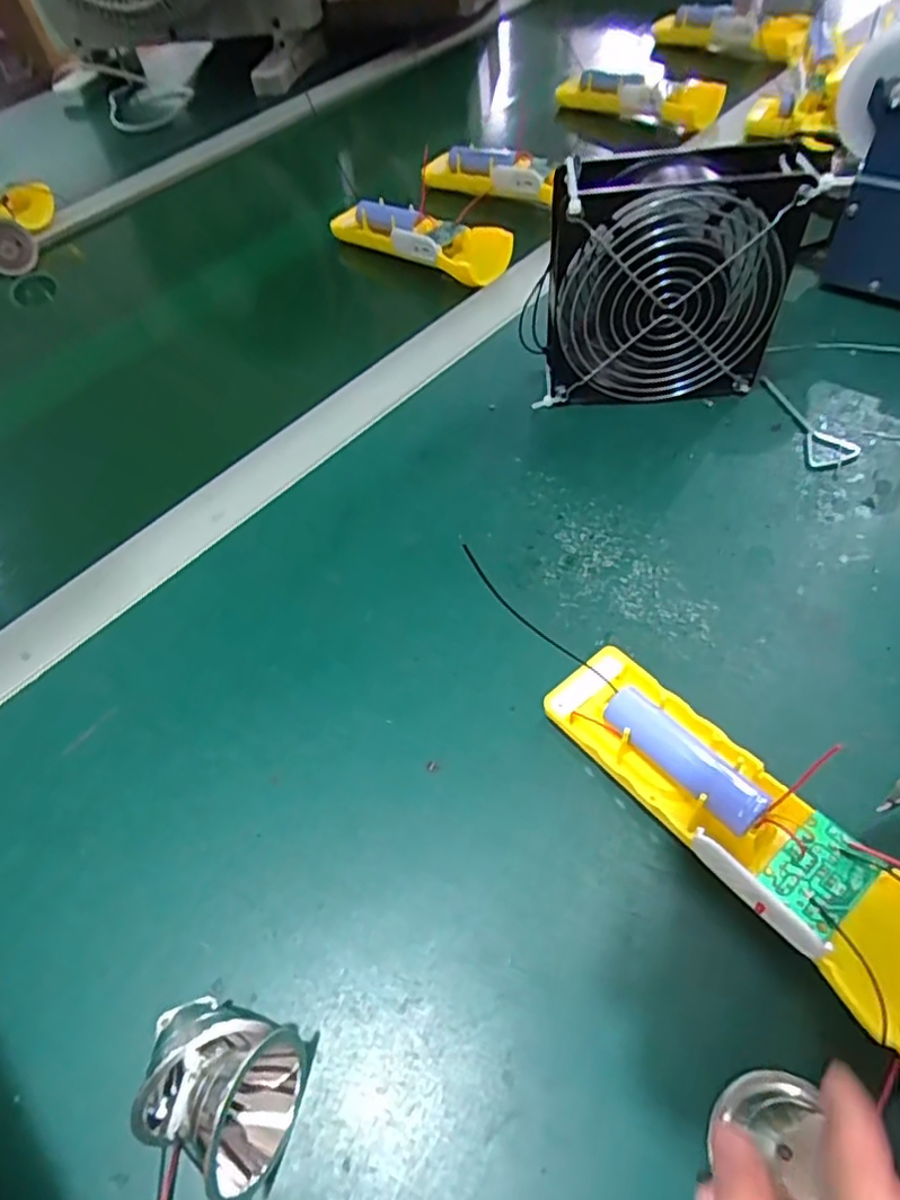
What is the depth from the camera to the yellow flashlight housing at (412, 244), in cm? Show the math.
Edge pixels: (330, 219), (511, 262)
Actual size parallel to the image plane ~ 14.4 cm
Size in pixels = sqrt((511 - 330)**2 + (262 - 219)**2) = 186 px
Focal length ~ 670 px
Distance = focal length * actual size / size in pixels = 670 * 14.4 / 186 = 51.9 cm
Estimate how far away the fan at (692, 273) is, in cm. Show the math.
Edge pixels: (553, 184), (844, 184)
Actual size parallel to the image plane ~ 16.0 cm
Size in pixels = 844 - 553 = 291 px
Distance = focal length * actual size / size in pixels = 670 * 16.0 / 291 = 36.8 cm
